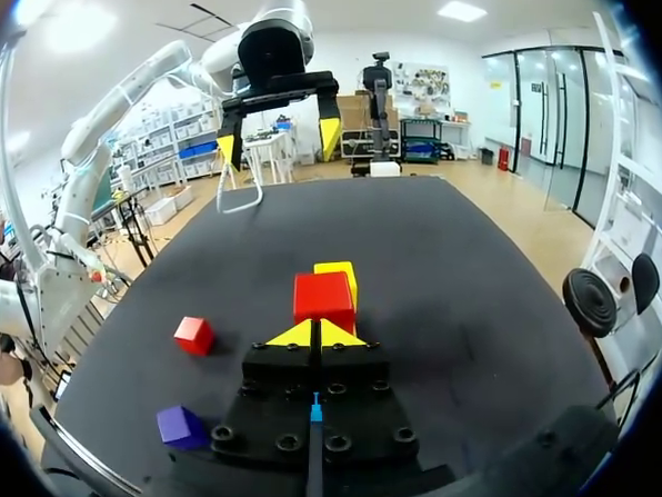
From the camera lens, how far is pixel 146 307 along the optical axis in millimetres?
263

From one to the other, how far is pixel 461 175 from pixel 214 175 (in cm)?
441.6

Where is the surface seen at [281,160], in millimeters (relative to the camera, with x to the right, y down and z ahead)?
(-651, -1157, 2905)

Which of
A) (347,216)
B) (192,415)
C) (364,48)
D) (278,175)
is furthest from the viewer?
(364,48)

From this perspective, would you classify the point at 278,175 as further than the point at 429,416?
Yes

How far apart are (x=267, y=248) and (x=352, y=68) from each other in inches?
170.33

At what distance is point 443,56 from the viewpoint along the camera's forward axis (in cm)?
292.1

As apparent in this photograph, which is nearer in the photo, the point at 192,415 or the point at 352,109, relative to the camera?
the point at 192,415

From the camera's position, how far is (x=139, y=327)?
0.229 metres

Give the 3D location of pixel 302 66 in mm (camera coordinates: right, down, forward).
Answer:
(-31, -204, 204)

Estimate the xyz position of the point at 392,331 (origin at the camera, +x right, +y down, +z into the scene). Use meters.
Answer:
(0.064, 0.087, 0.227)

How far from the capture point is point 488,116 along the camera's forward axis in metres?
3.468

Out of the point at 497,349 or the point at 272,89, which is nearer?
the point at 497,349

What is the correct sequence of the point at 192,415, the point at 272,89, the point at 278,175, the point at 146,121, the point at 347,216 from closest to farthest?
the point at 192,415 → the point at 272,89 → the point at 347,216 → the point at 278,175 → the point at 146,121

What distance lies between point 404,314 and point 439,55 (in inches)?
195.22

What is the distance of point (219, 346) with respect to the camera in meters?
0.220

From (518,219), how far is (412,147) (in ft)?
7.602

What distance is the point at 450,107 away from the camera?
3520 mm

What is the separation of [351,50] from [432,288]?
4508mm

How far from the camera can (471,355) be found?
18.5cm

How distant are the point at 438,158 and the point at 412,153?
50.1 centimetres

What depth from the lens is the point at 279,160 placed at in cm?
277.0

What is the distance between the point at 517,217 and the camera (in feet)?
6.237
